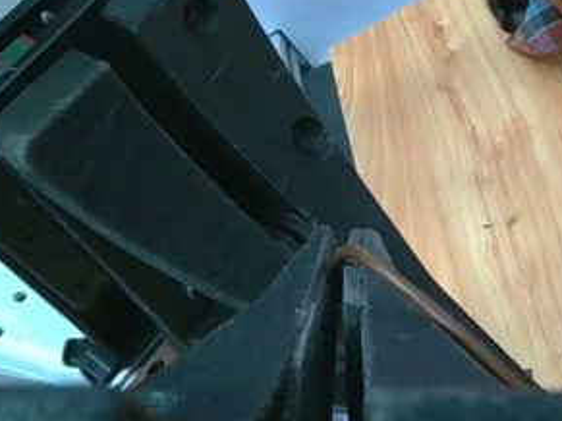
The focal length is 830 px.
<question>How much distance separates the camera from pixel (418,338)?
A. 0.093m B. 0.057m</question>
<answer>A</answer>
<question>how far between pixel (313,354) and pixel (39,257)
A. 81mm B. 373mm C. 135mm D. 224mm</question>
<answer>A</answer>
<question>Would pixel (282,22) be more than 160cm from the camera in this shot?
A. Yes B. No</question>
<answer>B</answer>
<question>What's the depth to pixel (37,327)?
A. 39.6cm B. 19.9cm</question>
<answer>A</answer>
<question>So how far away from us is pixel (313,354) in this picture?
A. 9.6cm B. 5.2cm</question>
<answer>A</answer>
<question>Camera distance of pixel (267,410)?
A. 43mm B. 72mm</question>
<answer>B</answer>
